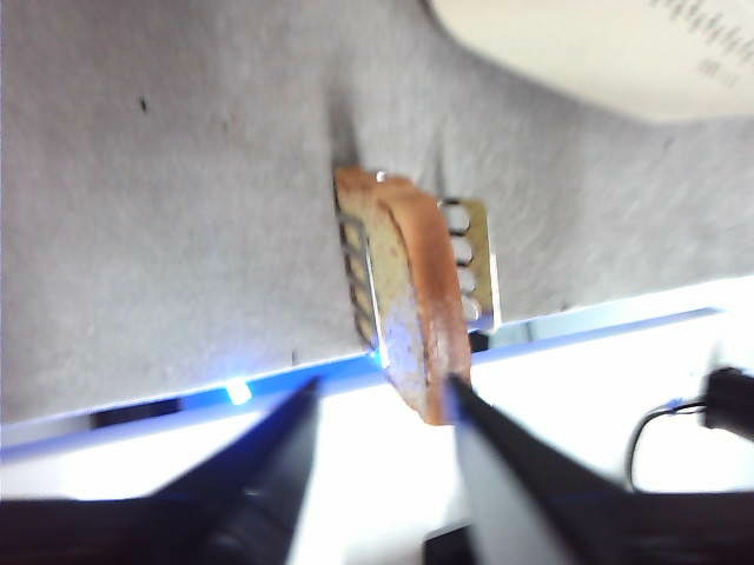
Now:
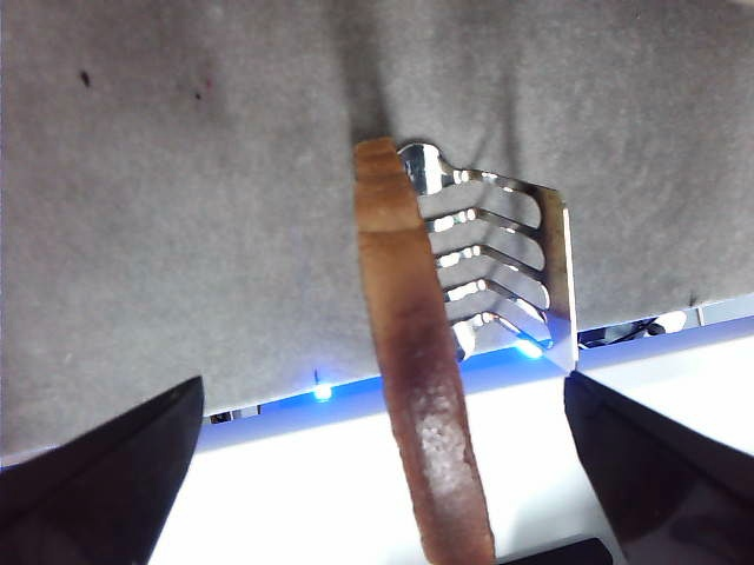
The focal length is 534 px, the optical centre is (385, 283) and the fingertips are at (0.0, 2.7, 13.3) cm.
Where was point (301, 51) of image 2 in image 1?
[301, 101]
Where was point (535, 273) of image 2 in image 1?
[464, 264]
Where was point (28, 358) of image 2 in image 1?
[56, 328]
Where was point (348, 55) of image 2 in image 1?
[332, 108]
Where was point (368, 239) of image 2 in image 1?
[391, 198]
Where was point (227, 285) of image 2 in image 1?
[231, 273]
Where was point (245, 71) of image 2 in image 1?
[261, 111]
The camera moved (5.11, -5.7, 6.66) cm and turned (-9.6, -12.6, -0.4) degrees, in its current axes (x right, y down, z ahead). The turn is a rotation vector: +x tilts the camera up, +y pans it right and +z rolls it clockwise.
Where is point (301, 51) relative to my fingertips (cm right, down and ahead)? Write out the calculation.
Same point in image 1: (301, 101)
Lens distortion: small
Without the rotation = (301, 101) rotated by (9.6, 12.6, 0.4) degrees = (419, -4)
Shift in x = 419 − 301 = 118 px
Pixels from centre = 419 − 385 = 34 px
Depth = (focal length × move right − pixels from centre × move ahead) / shift = (534 × 5.11 − 34 × 6.66) / 118 = (2728.74 − 226.44) / 118 = 2502.3 / 118 = 21.2 cm
Right of the camera = (x − centre x) × depth / focal length = (301 − 385) × 21.2 / 534 = -3.3 cm
Down from the camera = (y − centre y) × depth / focal length = (51 − 283) × 21.2 / 534 = -9.2 cm
From the fingertips = (right, down, depth) − fingertips = (-3.3, -9.2, 21.2) − (0.0, 2.7, 13.3) = (-3.3, -11.9, 7.9) cm
Is that point where the fingertips would close? no
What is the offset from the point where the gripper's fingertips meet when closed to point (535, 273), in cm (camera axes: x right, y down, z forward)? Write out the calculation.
Same point in image 1: (464, 264)
Lens distortion: small
Without the rotation = (464, 264) rotated by (9.6, 12.6, 0.4) degrees = (594, 170)
Shift in y = 170 − 273 = -103 px
Pixels from centre = 170 − 283 = -113 px
Depth = (focal length × move down − pixels from centre × move ahead) / shift = (534 × (-5.7) − (-113) × 6.66) / (-103) = (-3043.8 − (-752.58)) / (-103) = -2291.22 / (-103) = 22.2 cm
Right of the camera = (x − centre x) × depth / focal length = (535 − 385) × 22.2 / 534 = 6.2 cm
Down from the camera = (y − centre y) × depth / focal length = (273 − 283) × 22.2 / 534 = -0.4 cm
From the fingertips = (right, down, depth) − fingertips = (6.2, -0.4, 22.2) − (0.0, 2.7, 13.3) = (6.2, -3.1, 8.9) cm
Is that point where the fingertips would close? no
